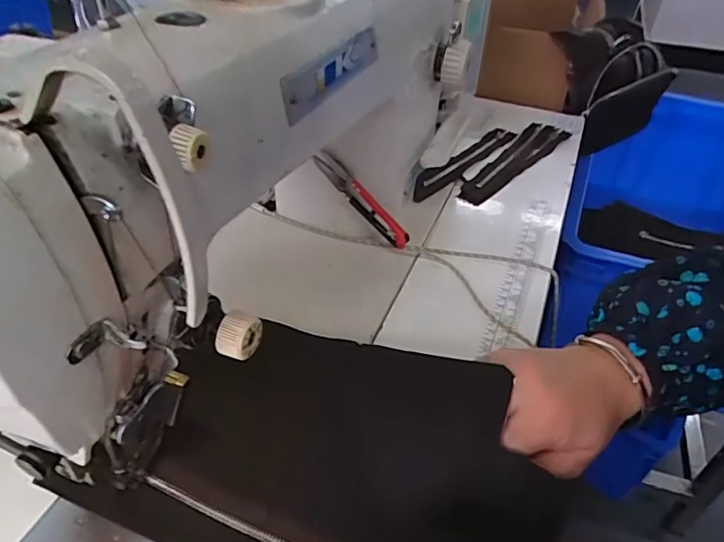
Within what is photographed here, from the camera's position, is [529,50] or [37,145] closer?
[37,145]

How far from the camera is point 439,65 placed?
1.506ft

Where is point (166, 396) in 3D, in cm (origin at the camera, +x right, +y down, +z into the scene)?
(-11.1, 7.2, 30.9)

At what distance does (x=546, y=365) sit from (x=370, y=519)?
134 millimetres

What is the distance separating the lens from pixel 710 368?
13.74 inches

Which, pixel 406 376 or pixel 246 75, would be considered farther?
pixel 406 376

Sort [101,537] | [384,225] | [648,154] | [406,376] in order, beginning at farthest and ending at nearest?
1. [648,154]
2. [384,225]
3. [406,376]
4. [101,537]

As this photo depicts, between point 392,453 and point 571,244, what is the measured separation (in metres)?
0.379

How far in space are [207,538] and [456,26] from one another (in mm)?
415

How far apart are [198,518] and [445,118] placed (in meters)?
0.410

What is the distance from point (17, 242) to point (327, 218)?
0.331 m

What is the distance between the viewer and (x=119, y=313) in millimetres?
198

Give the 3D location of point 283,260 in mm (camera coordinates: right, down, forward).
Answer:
(-68, -9, 476)

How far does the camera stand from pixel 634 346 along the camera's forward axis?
1.133ft

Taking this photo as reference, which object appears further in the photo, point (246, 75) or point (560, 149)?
point (560, 149)

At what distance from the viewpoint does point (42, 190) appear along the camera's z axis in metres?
0.163

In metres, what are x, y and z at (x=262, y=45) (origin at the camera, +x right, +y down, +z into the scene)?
(-0.045, -0.102, 0.245)

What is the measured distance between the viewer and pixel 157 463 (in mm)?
313

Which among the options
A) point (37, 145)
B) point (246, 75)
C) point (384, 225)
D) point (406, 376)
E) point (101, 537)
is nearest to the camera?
point (37, 145)

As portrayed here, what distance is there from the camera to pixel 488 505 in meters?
0.295

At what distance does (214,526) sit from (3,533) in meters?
0.112

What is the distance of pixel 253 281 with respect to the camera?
46.8 cm

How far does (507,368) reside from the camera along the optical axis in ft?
1.041
